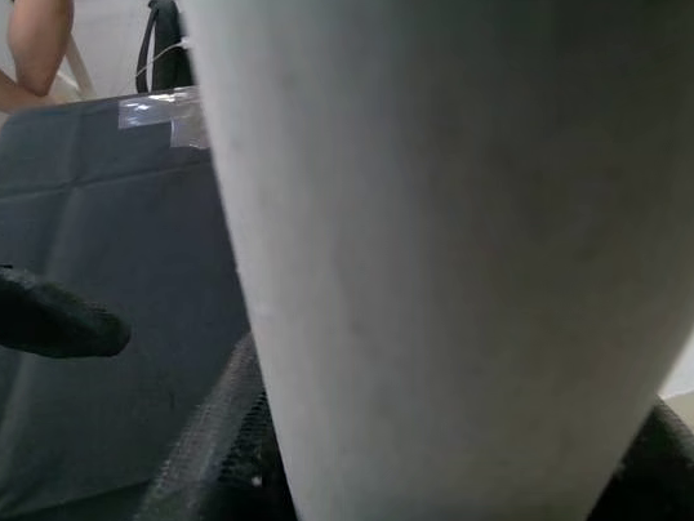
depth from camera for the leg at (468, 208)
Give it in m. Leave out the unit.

0.044

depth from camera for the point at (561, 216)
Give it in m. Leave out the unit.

0.044

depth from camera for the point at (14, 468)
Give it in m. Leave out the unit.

0.284

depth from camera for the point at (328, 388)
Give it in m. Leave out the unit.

0.058

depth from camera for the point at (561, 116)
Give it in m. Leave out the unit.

0.040

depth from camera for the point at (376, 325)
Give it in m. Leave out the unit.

0.052

